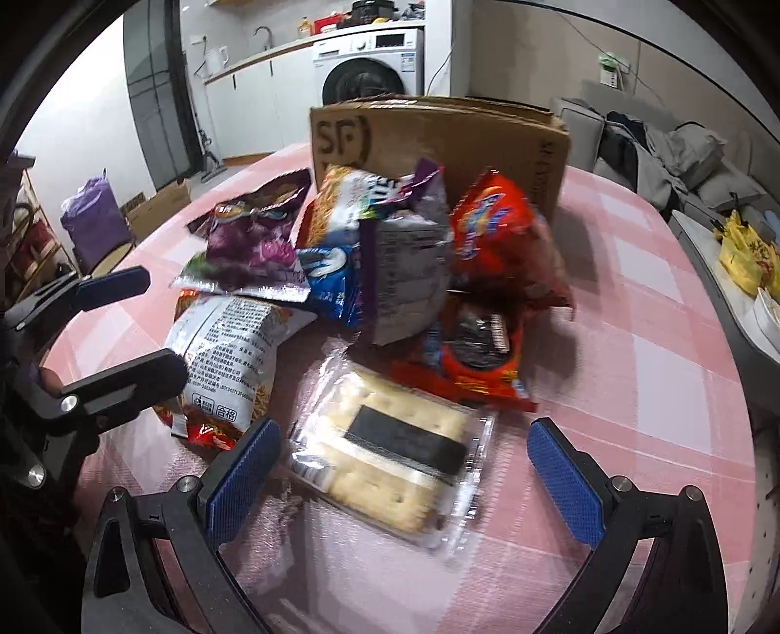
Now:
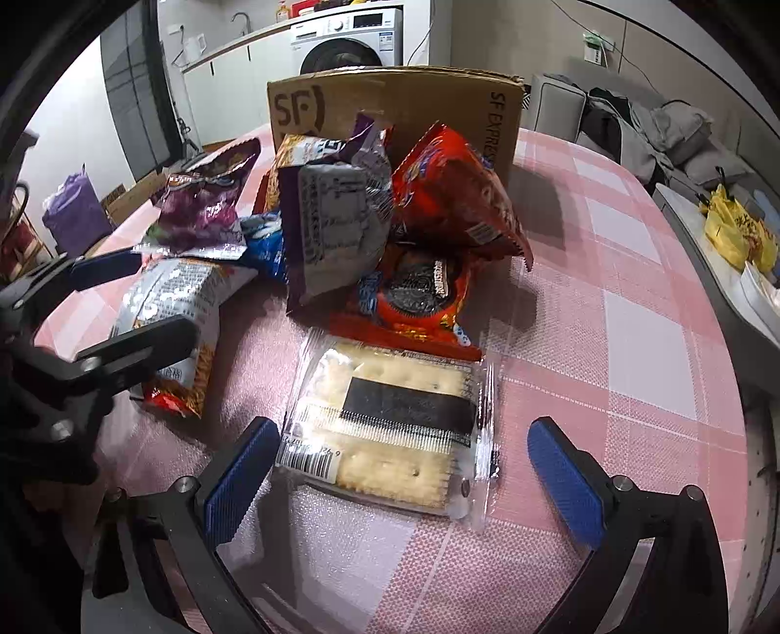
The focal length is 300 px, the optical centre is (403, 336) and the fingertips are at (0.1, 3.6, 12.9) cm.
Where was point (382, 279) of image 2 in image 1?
[444, 330]
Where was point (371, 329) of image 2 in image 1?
[431, 378]
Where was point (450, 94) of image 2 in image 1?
[499, 138]
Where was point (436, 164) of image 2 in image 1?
[504, 224]
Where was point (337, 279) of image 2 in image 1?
[405, 331]
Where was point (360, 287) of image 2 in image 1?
[424, 339]
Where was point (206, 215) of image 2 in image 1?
[262, 252]
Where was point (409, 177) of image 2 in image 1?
[472, 230]
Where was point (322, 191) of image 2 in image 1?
[399, 247]
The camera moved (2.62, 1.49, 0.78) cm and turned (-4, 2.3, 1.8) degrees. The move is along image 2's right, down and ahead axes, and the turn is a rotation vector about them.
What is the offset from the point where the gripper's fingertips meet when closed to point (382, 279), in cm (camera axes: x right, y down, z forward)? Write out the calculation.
In image 1: (444, 330)
Lens distortion: small
Without the rotation = (444, 330) rotated by (4, -2.3, -1.8) degrees = (431, 308)
Shift in x = 431 − 382 = 49 px
Pixels from centre = 431 − 403 = 28 px
Depth = (focal length × move right − pixels from centre × move ahead) / shift = (300 × 2.62 − 28 × 0.78) / 49 = (786 − 21.84) / 49 = 764.16 / 49 = 15.6 cm
Right of the camera = (x − centre x) × depth / focal length = (382 − 403) × 15.6 / 300 = -1.1 cm
Down from the camera = (y − centre y) × depth / focal length = (279 − 336) × 15.6 / 300 = -3.0 cm
From the fingertips = (right, down, depth) − fingertips = (-1.1, -3.0, 15.6) − (0.1, 3.6, 12.9) = (-1.2, -6.6, 2.7) cm
Between the fingers? no
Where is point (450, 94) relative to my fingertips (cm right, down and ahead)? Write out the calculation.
In image 1: (499, 138)
Lens distortion: too large to triangulate
Estimated depth ≈ 16.3 cm
Right of the camera ≈ 3.4 cm
Down from the camera ≈ -17.6 cm
From the fingertips = (right, down, depth) − fingertips = (3.4, -17.6, 16.3) − (0.1, 3.6, 12.9) = (3.3, -21.2, 3.4) cm
Between the fingers? no
